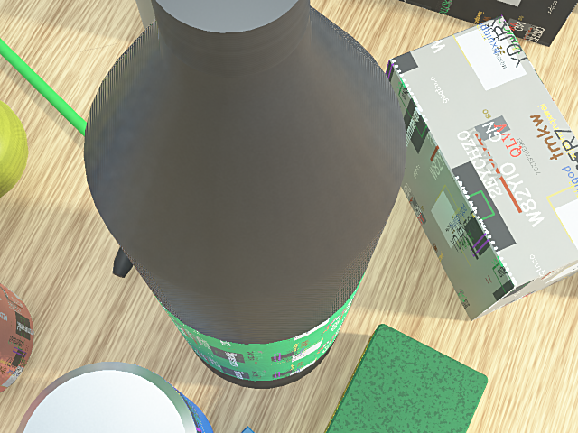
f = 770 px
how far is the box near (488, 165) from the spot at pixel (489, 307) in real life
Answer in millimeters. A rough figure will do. 75 mm or so.
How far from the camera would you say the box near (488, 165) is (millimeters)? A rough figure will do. Estimated at 371 mm.
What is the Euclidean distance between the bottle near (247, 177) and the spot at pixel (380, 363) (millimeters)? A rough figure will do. Roughly 239 mm in a straight line.
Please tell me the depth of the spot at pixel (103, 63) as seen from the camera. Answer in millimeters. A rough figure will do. I'd estimate 479 mm.
